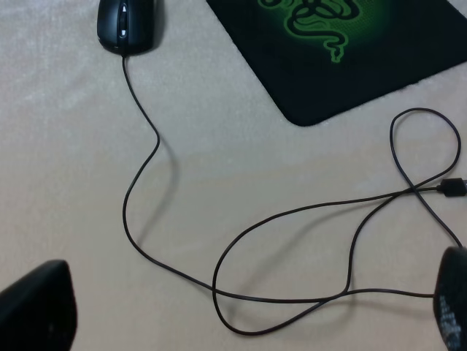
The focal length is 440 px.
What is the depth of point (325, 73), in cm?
45.0
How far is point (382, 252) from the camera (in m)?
0.355
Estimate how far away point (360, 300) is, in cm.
33.5
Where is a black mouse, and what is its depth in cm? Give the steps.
Pixel: (125, 21)
Edges: (97, 27), (153, 27)
Size in pixels = 153 - 97 = 56 px
Real size ≈ 5.7 cm
Distance = focal length · real size / size in pixels = 440 · 5.7 / 56 = 44.8 cm
